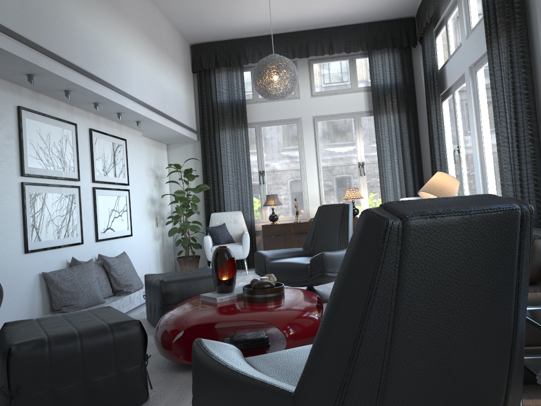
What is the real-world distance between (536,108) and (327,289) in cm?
238

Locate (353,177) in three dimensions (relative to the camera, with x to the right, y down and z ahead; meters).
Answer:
(1.18, -0.09, 6.61)

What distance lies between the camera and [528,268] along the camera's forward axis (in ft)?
3.15

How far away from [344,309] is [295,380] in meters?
0.47

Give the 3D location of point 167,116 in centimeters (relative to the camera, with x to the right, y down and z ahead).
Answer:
(-125, -82, 568)

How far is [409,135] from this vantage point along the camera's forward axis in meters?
6.38

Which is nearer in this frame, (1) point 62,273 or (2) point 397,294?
(2) point 397,294

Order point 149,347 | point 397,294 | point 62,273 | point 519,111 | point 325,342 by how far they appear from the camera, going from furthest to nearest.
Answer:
1. point 62,273
2. point 519,111
3. point 149,347
4. point 325,342
5. point 397,294

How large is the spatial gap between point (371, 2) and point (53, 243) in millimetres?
4624

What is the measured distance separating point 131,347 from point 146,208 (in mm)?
3819

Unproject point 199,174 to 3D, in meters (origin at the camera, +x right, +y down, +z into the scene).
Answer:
(-1.04, -0.14, 6.87)

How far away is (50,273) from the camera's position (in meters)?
3.59

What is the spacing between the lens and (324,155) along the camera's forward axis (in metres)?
6.67

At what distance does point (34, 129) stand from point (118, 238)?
1.64 meters

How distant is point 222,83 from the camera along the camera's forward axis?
6.74 meters

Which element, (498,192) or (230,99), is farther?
(230,99)

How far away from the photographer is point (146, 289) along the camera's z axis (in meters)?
3.70

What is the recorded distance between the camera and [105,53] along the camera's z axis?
4119mm

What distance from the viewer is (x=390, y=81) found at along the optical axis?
6479mm

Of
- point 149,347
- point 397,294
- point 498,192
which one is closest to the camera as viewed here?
point 397,294

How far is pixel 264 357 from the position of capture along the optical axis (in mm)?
1461

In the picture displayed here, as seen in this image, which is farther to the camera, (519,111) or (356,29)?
(356,29)

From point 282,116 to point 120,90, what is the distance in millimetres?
2866
